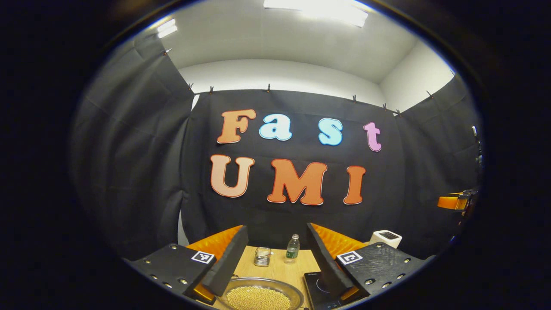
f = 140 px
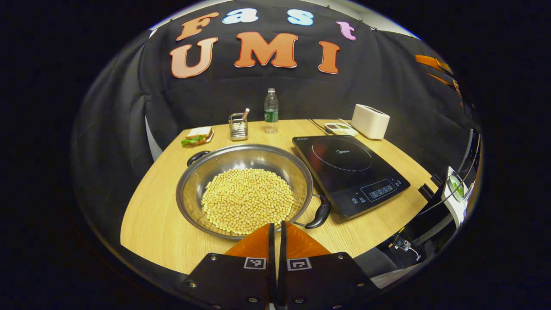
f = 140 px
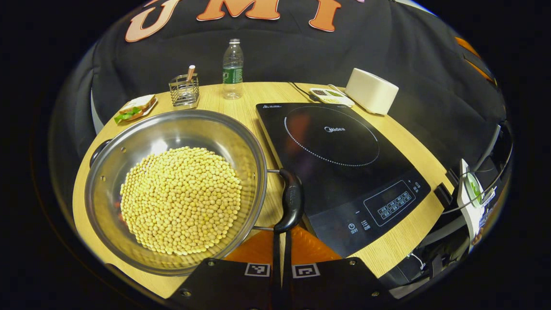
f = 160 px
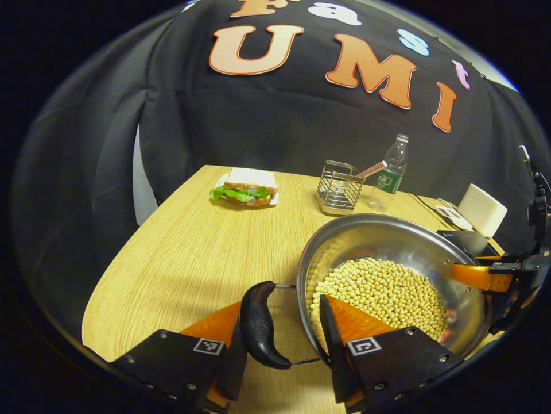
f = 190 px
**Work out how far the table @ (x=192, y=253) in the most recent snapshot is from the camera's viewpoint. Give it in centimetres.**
about 22.6 cm

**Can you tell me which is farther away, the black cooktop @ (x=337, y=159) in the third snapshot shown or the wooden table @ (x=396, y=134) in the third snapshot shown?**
the wooden table

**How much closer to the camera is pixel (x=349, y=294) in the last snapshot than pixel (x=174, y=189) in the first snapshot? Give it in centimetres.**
57.8 cm

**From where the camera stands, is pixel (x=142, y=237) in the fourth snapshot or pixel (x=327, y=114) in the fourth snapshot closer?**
pixel (x=142, y=237) in the fourth snapshot

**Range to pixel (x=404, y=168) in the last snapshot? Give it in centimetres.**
about 37.8 cm

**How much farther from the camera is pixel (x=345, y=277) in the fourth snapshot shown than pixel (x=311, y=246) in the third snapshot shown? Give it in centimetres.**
11.4 cm

